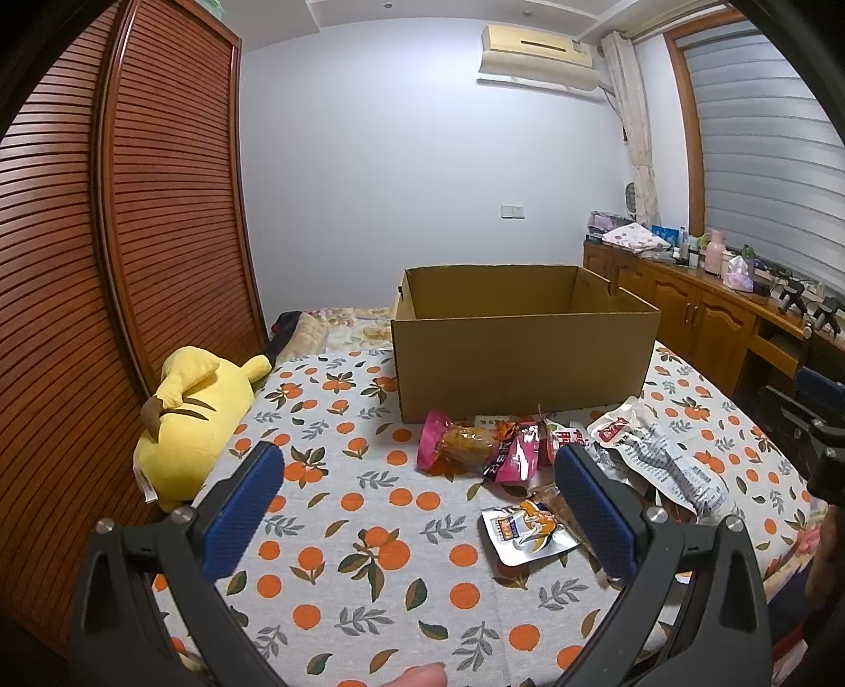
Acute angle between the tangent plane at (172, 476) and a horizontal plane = 81 degrees
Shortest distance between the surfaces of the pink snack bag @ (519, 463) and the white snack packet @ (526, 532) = 0.020 m
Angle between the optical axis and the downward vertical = 66 degrees
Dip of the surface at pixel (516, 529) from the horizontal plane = 11 degrees
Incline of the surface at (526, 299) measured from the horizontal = 88 degrees
